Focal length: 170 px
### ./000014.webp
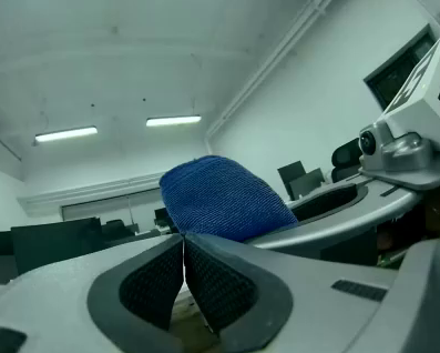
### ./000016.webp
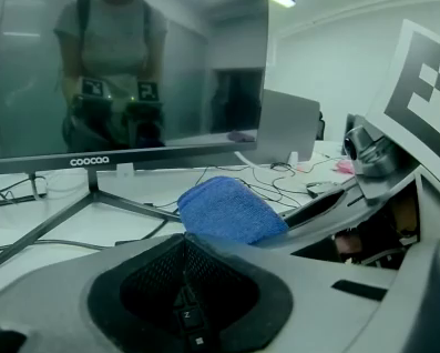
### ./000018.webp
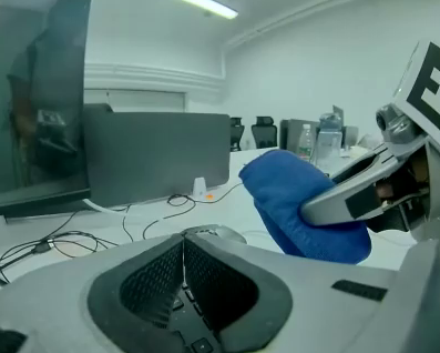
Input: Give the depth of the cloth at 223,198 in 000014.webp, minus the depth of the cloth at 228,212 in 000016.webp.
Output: -0.03 metres
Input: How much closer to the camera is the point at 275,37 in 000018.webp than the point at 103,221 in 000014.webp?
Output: 1.02 metres
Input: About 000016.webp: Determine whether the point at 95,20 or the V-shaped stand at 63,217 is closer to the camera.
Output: the point at 95,20
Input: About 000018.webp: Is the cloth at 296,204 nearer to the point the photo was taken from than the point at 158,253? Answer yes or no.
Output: no
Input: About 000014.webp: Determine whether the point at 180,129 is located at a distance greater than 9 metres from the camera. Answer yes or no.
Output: no
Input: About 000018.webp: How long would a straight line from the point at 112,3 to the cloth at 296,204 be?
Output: roughly 3.64 metres
